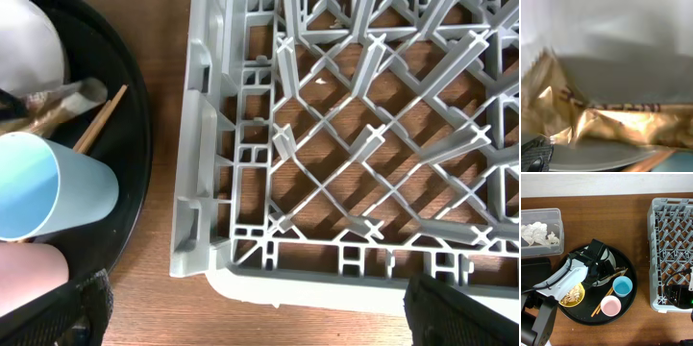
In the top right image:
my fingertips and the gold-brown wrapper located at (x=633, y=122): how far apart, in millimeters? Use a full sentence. From the fingertips, the distance to the gold-brown wrapper located at (x=633, y=122) comes to 12 millimeters.
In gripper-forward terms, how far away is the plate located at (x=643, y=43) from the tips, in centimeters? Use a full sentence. Along the gripper's pointing direction, the plate located at (x=643, y=43) lies ahead of the fingertips by 3.1 centimeters.
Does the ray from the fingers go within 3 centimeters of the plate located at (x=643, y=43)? no
